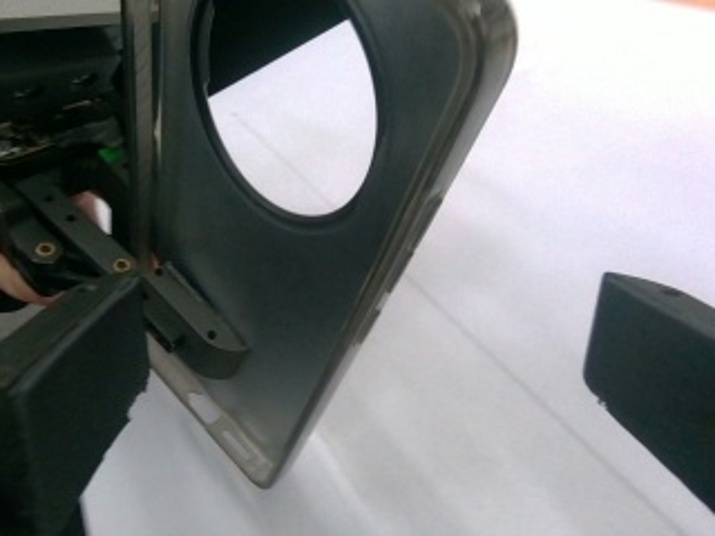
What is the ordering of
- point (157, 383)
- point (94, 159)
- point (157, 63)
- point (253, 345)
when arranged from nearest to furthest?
1. point (157, 63)
2. point (253, 345)
3. point (94, 159)
4. point (157, 383)

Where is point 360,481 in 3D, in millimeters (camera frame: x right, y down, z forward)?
(1, 91, 208)

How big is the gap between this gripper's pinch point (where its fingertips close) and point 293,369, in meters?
0.03

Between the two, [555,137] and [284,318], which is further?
[555,137]

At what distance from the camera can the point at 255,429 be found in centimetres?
16.1

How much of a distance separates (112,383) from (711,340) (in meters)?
0.09

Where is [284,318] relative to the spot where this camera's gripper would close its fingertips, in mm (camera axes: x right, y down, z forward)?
(-19, 7, 12)

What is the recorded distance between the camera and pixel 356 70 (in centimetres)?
42.5

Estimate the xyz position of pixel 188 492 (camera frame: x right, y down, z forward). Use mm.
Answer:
(-79, 105, 221)

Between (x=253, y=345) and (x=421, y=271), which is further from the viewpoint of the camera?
(x=421, y=271)

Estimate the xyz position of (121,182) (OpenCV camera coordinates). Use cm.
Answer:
(-8.4, -3.1, 16.7)

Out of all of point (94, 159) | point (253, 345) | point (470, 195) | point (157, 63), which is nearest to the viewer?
point (157, 63)

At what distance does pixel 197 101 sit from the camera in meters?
0.12

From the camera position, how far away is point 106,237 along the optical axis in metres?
0.15

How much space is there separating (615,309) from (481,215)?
20.7 centimetres

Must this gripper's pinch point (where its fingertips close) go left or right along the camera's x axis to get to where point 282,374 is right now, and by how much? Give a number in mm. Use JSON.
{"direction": "left", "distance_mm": 21}

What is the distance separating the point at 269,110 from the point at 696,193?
31.2cm

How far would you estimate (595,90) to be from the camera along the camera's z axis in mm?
333

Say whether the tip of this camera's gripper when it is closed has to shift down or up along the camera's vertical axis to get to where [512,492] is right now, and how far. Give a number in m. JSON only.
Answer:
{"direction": "down", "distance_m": 0.081}

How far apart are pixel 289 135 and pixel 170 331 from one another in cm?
27.1

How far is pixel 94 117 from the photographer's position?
16.6 centimetres

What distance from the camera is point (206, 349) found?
0.15 metres

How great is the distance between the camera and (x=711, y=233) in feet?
0.81

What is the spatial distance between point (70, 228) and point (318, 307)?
0.292 feet

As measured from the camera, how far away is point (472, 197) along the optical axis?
297 millimetres

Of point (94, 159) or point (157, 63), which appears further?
point (94, 159)

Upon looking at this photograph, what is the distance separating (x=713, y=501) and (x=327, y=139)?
33.7 cm
